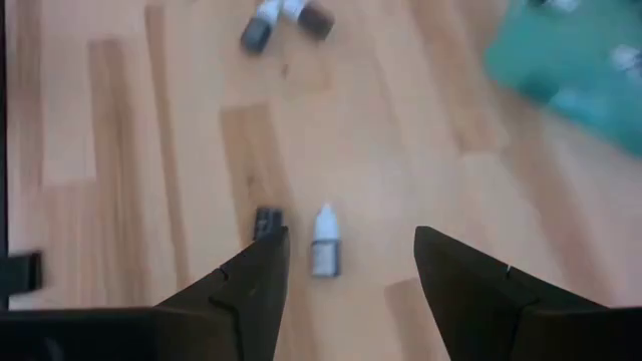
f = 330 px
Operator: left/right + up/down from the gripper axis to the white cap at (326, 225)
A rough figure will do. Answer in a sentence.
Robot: The sideways and vertical offset from the gripper's axis to the white cap at (326, 225) is 8 mm to the left and 46 mm down.
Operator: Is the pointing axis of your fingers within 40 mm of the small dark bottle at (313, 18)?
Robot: no
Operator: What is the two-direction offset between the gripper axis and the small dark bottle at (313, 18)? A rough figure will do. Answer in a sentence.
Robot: Go 18 mm to the left and 87 mm up.
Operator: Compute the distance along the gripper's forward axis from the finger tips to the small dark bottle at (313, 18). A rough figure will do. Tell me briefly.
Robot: 187 mm.
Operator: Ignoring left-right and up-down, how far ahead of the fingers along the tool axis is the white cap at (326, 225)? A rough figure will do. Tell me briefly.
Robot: 96 mm along the approach axis.
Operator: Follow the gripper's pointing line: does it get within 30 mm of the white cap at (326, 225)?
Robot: no
